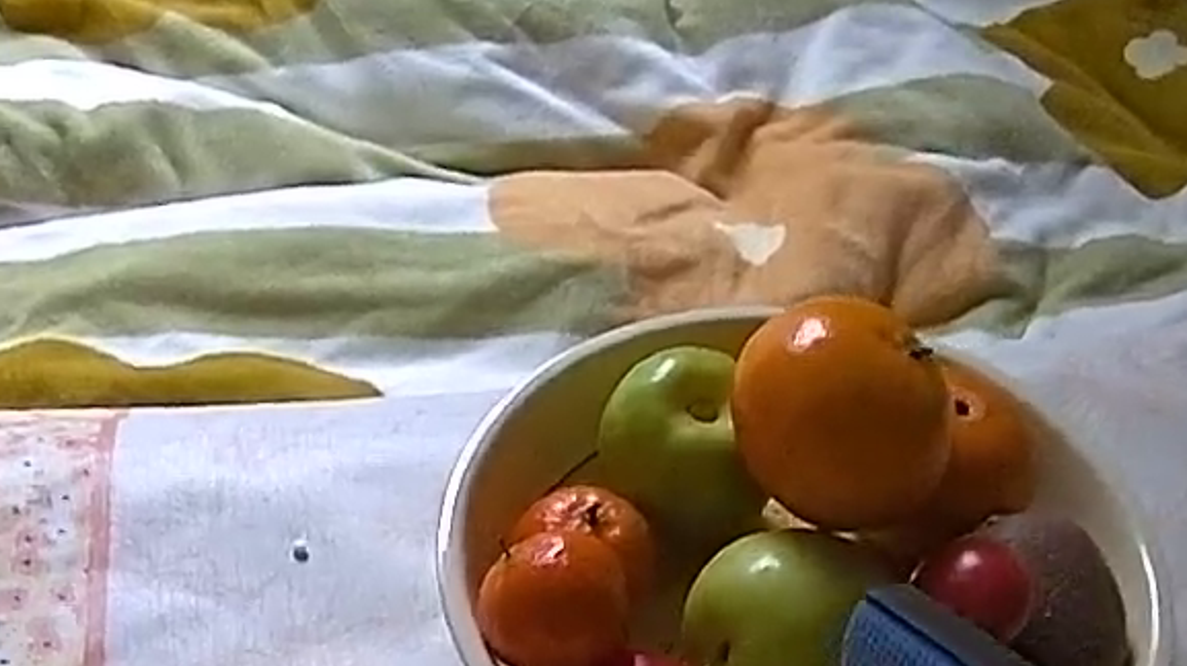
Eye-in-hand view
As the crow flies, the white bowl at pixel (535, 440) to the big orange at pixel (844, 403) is 10.4 cm.
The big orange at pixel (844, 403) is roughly 5.4 cm across.
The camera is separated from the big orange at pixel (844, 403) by 35.6 cm.
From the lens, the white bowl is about 43.3 cm away.
